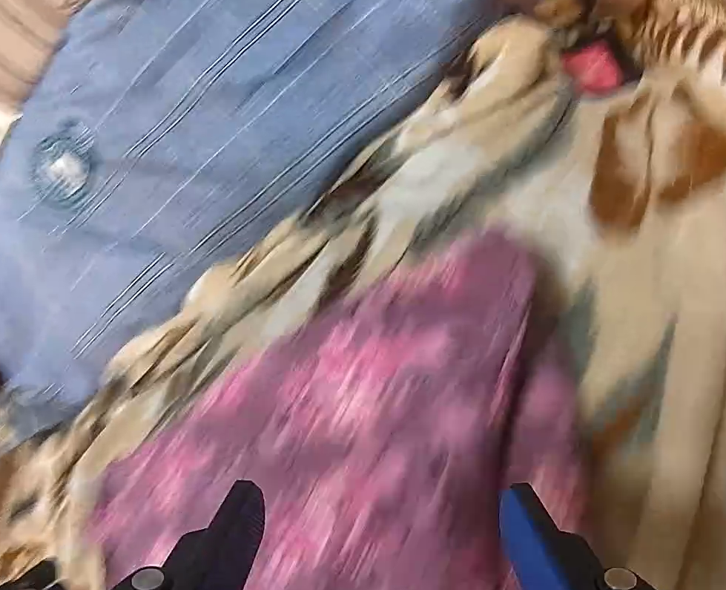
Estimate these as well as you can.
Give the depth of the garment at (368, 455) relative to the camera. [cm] It's roughly 18.7 centimeters from the lens.
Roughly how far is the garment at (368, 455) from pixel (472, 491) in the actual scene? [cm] Close to 5.1 centimeters.
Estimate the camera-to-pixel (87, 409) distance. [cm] Somewhere near 57.3 centimeters.
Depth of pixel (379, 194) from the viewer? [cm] Pixel (379, 194) sits about 41.1 centimeters away.
